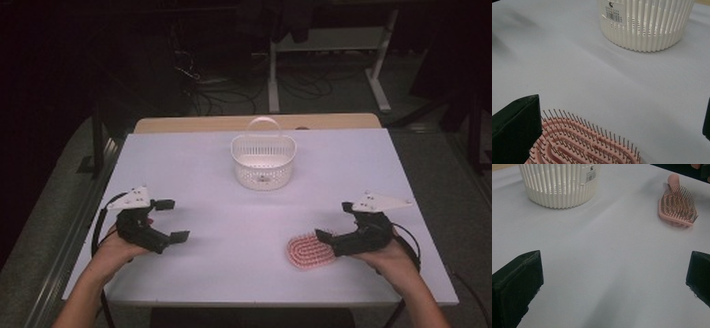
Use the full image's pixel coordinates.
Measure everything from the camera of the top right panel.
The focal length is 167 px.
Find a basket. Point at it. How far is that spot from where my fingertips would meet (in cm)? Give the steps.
Where the fingertips would meet: at (618, 97), depth ≈ 11.2 cm
Basket: at (648, 20), depth ≈ 22.0 cm
Forward = object depth - fingertip depth = 22.0 - 11.2 = 10.8 cm
Right of the fingertips ≈ 4.9 cm
Down from the fingertips ≈ -9.5 cm
Straight-line distance = sqrt(forward^2 + right^2 + down^2) = sqrt(10.8^2 + 4.9^2 + (-9.5)^2) = 15.2 cm
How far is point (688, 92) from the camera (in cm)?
20.6
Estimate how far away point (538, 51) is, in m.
0.297
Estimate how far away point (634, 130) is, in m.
0.179
